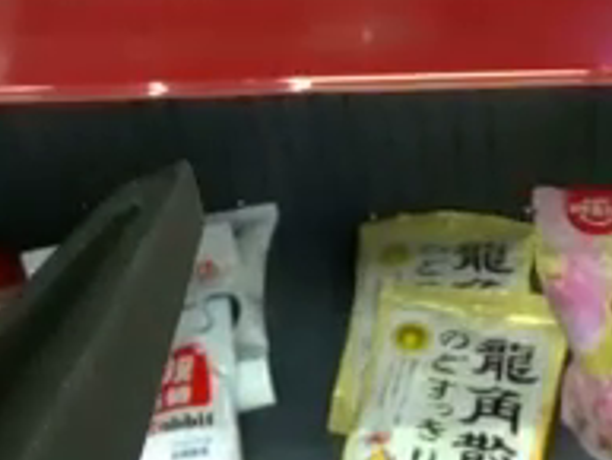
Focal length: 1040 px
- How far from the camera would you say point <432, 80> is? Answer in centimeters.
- Roughly 31.6 centimeters
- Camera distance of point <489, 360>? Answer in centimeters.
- Roughly 70.4 centimeters
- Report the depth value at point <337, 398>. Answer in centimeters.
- Roughly 70.9 centimeters
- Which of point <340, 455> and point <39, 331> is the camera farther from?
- Point <340, 455>
